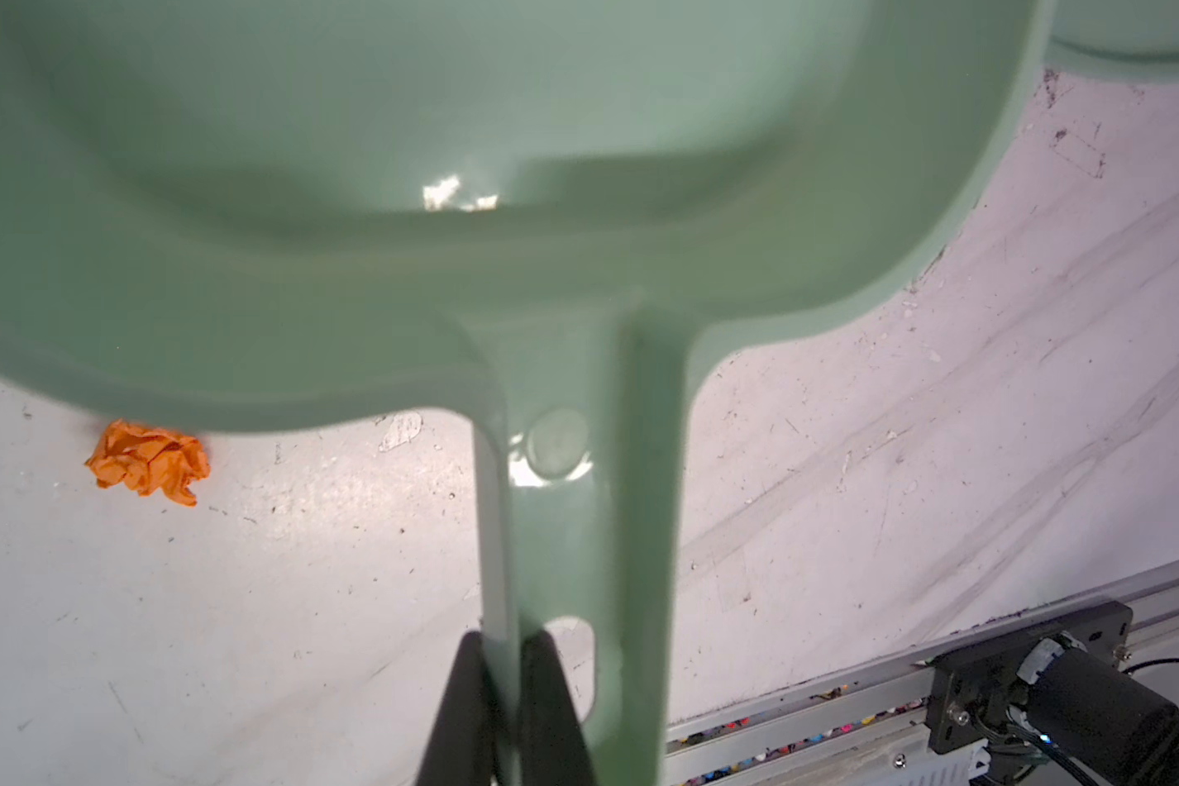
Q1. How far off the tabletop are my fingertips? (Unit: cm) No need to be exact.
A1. To bring its tips level with the tabletop, the hand must descend 14 centimeters.

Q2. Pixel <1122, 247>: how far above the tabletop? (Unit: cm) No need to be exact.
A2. Pixel <1122, 247> is 0 centimeters above the tabletop.

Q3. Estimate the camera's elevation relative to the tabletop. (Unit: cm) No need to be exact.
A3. The camera is 21 centimeters above the tabletop.

